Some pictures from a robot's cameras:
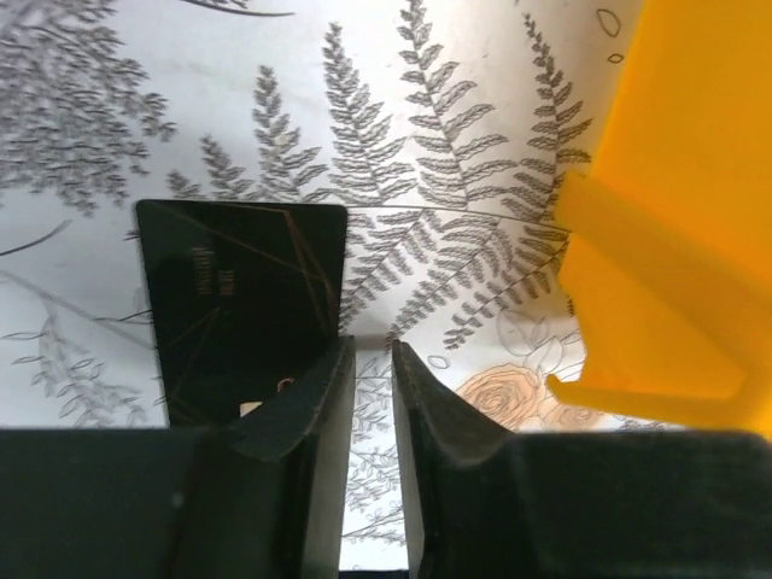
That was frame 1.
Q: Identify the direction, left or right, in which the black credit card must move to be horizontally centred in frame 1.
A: right
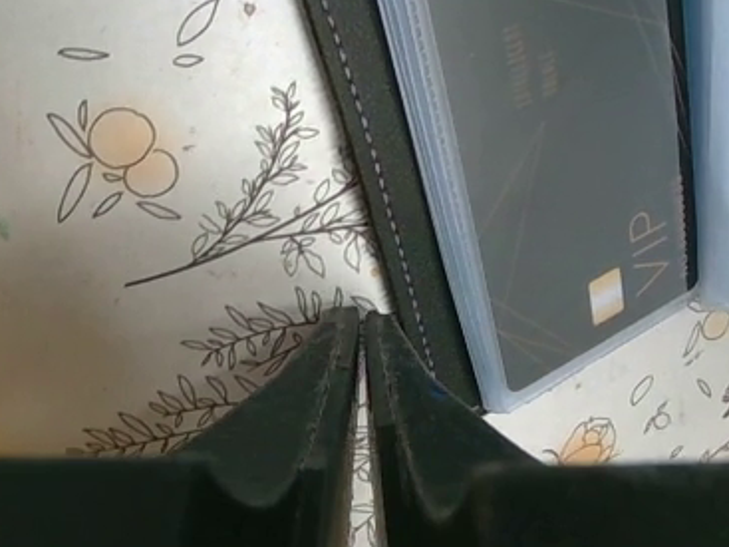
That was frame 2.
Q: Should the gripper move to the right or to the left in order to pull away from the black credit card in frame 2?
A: left
